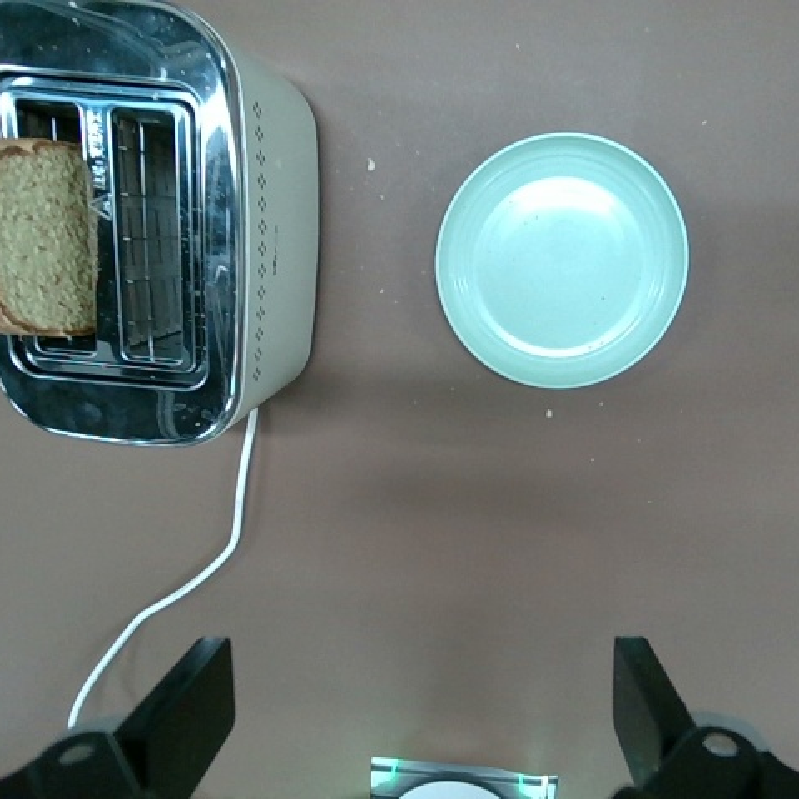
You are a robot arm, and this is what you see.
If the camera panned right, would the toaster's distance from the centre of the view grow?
Yes.
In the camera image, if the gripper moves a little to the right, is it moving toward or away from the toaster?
Away from.
